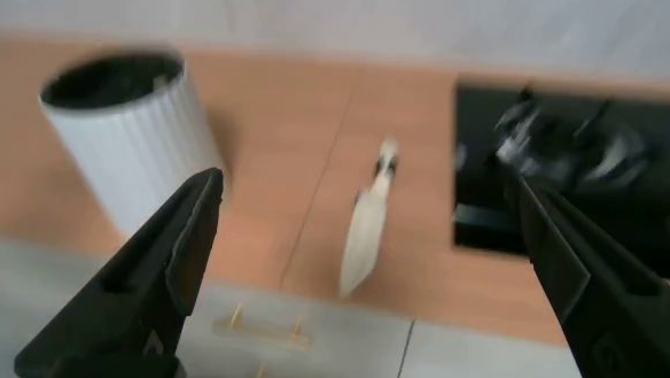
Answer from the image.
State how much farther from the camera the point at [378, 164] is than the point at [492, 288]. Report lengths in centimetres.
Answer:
12.9 centimeters
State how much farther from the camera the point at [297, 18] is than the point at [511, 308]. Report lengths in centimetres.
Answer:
39.6 centimeters
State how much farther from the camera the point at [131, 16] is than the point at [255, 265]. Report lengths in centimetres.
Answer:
43.7 centimeters
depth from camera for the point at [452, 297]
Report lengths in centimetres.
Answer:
42.8 centimeters
